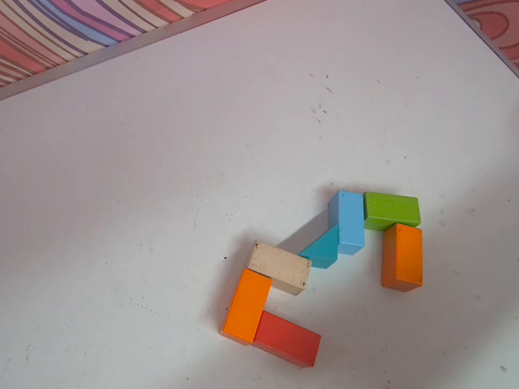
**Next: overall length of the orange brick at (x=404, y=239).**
2.5 in

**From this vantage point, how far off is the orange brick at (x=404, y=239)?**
14.7 in

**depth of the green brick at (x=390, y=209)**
15.1 in

